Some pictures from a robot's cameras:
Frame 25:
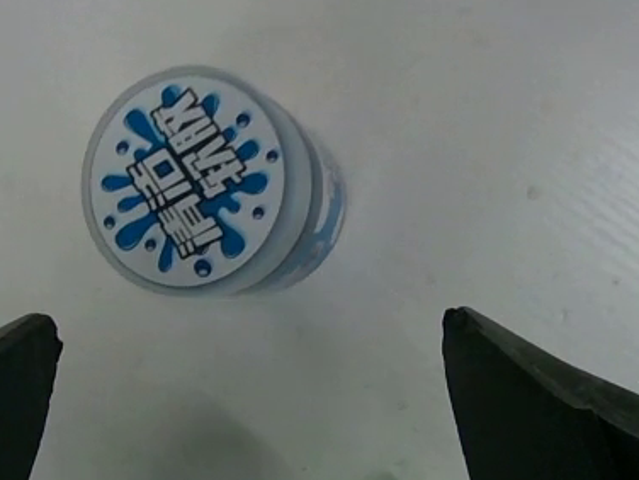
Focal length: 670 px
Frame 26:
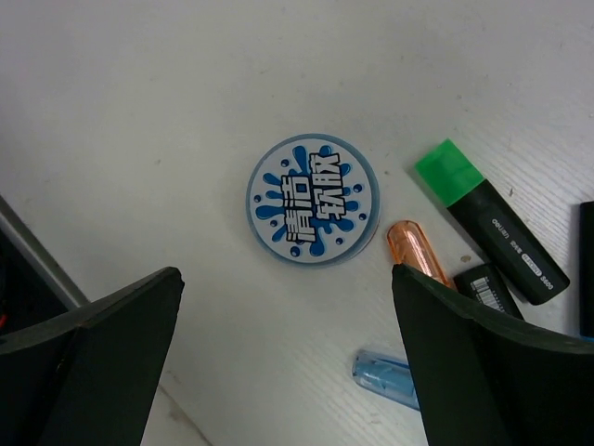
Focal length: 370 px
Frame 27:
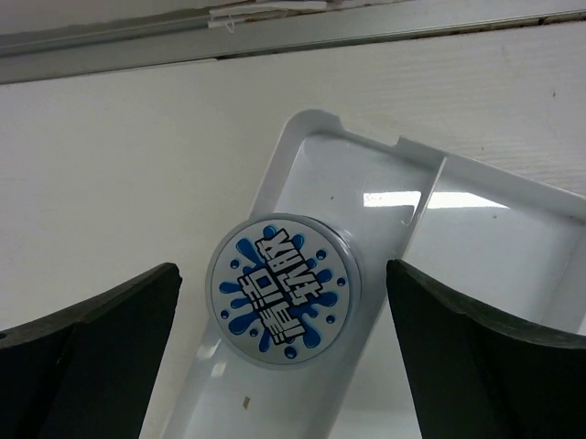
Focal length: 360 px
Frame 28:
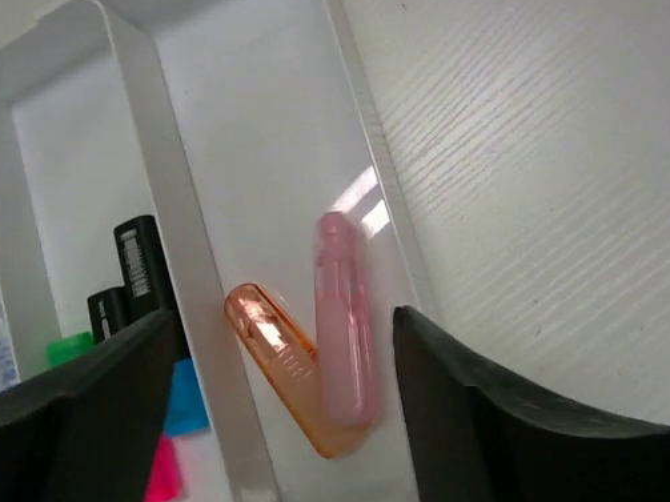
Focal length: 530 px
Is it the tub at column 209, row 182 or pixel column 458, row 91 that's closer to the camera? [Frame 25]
The tub at column 209, row 182
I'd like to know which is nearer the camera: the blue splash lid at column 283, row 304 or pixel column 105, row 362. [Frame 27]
Pixel column 105, row 362
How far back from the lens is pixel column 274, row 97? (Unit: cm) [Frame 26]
Approximately 25.0 centimeters
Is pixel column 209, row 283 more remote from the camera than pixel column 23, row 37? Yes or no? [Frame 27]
No
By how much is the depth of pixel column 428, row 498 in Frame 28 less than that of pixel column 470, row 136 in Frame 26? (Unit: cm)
10.8 centimeters
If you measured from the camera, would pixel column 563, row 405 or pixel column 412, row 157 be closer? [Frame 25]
Pixel column 563, row 405
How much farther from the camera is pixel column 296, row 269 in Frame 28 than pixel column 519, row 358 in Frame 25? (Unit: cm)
12.5 centimeters
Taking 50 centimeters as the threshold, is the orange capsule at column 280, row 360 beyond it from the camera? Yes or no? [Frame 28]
No
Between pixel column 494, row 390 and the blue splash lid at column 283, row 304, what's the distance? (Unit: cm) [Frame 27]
Approximately 8.7 centimeters
